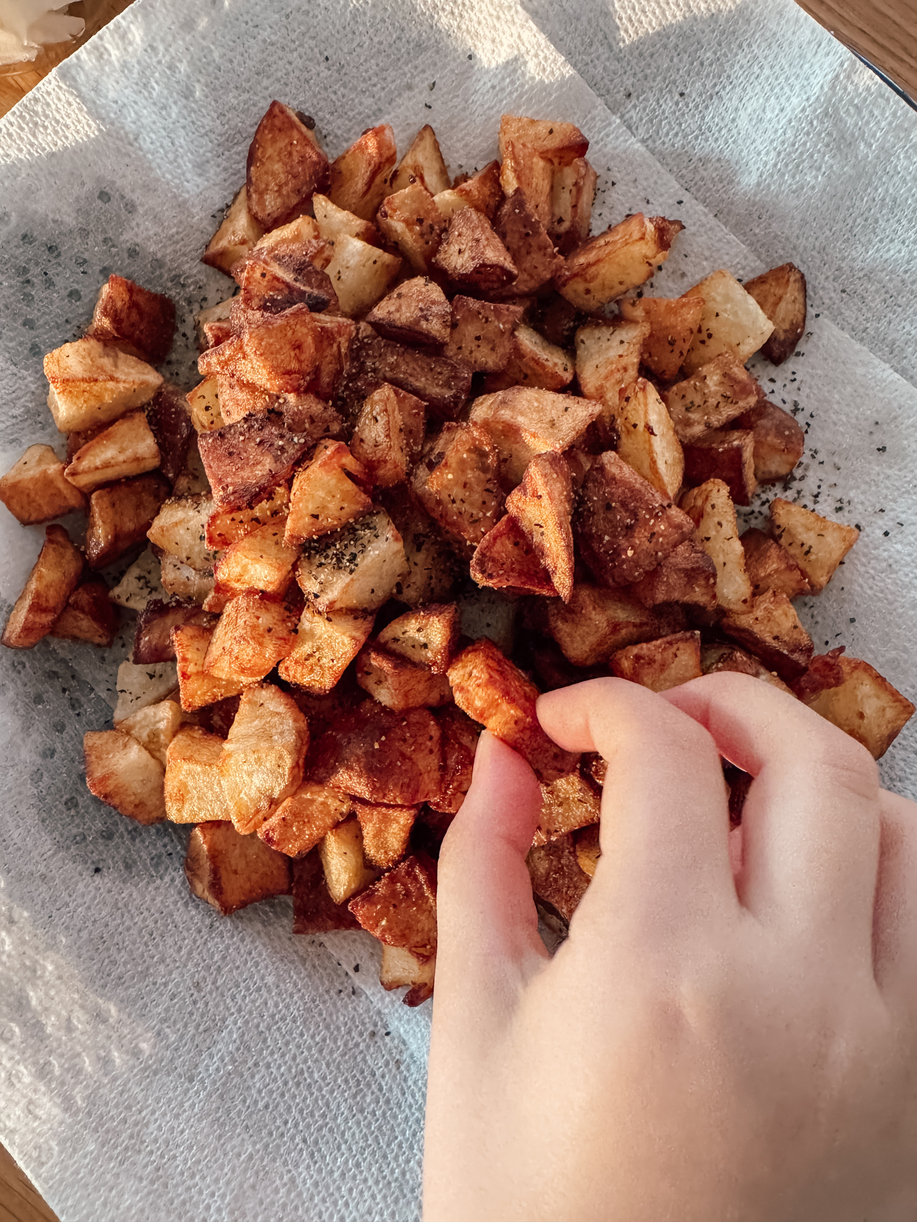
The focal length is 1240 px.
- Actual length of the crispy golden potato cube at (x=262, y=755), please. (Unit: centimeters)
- 2.6 centimeters
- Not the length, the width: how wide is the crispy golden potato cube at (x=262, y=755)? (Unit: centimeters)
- 1.4 centimeters
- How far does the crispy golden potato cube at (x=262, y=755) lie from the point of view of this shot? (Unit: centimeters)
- 21.0 centimeters
